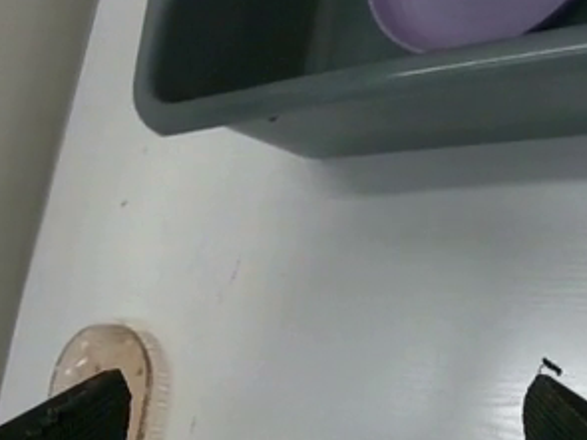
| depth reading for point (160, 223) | 0.731 m |
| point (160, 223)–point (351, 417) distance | 0.291 m |
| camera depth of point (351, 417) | 0.527 m |
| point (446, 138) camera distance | 0.517 m |
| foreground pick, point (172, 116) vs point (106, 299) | Point (172, 116) |
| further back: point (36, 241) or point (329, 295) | Point (36, 241) |
